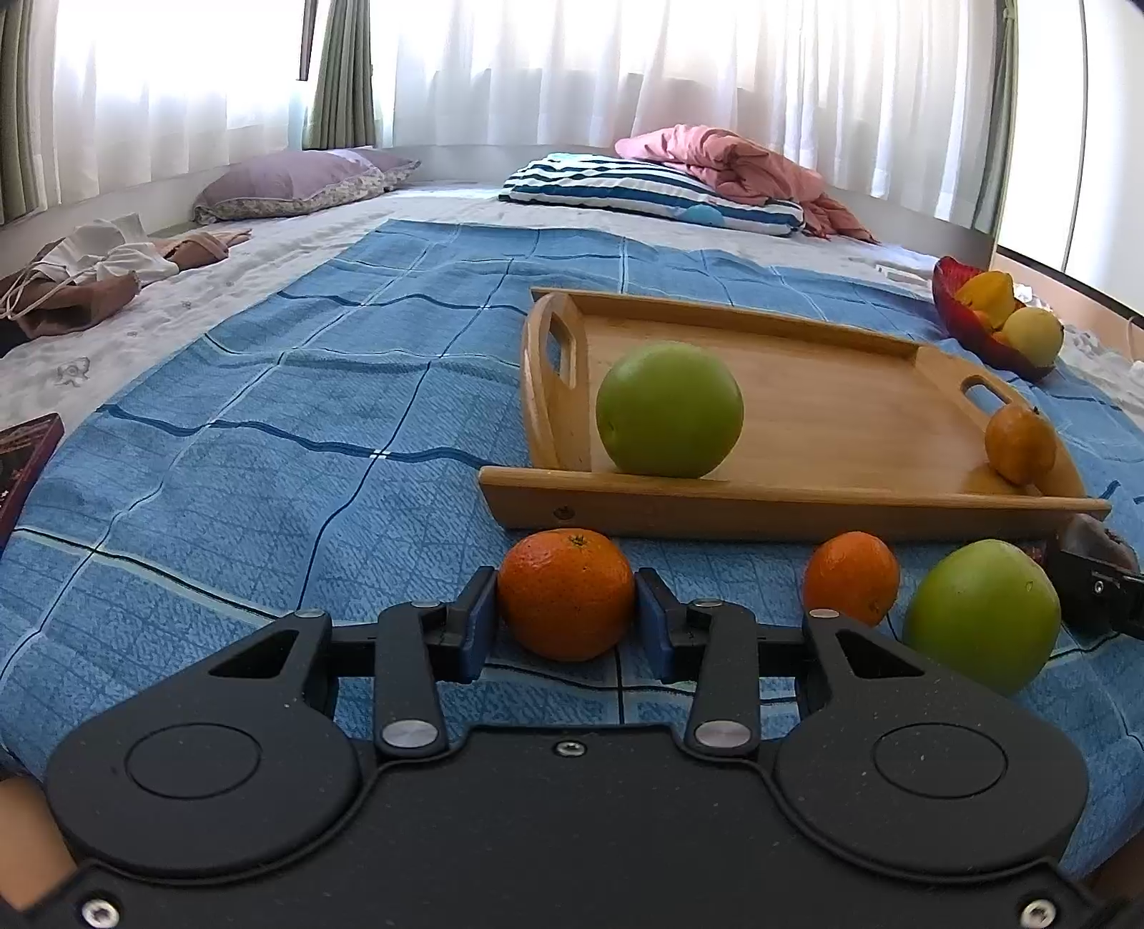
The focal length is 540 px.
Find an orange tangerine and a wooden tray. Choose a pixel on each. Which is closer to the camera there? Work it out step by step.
Orange tangerine: pixel (567, 594), depth ≈ 13.0 cm
Wooden tray: pixel (787, 501), depth ≈ 19.3 cm
Comparison: 13.0 < 19.3
Answer: orange tangerine
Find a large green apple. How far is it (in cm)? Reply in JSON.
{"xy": [984, 615], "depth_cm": 12.2}
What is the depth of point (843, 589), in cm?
15.3
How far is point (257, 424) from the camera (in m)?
0.245
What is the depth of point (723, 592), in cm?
17.5
